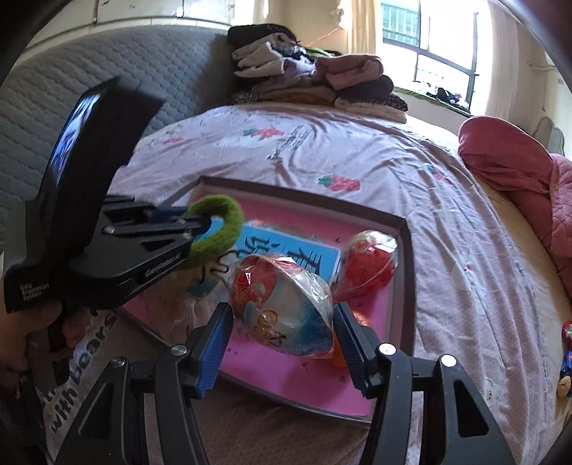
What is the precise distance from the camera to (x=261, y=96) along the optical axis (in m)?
1.02

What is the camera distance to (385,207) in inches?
11.95

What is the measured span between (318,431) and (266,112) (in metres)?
0.86

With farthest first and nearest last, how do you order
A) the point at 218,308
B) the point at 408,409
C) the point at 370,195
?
the point at 370,195 > the point at 218,308 > the point at 408,409

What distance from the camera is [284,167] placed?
0.37 metres

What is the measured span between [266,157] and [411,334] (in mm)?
388

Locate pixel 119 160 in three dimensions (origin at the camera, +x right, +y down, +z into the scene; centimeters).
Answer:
(-6.6, -3.6, 6.4)

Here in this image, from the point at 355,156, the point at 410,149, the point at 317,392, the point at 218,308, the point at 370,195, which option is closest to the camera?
the point at 218,308

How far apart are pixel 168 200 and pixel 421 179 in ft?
1.52

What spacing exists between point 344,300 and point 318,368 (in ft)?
0.21

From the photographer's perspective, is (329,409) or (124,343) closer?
(329,409)

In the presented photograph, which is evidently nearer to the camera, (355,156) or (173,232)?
(173,232)

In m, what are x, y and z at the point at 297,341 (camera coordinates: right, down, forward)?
(0.007, 0.045, 0.102)

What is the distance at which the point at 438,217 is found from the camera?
0.938 ft

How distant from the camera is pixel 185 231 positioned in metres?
0.15

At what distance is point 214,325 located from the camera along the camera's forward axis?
9.4cm

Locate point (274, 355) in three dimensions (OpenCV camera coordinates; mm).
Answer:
(-7, 79, 152)

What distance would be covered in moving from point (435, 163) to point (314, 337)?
0.57 m

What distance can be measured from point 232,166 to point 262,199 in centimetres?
14.0

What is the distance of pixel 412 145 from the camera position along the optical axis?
50.8 cm

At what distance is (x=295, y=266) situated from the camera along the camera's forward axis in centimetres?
11.5

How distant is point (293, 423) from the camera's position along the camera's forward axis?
11.5 cm

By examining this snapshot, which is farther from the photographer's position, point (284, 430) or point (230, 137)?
point (230, 137)
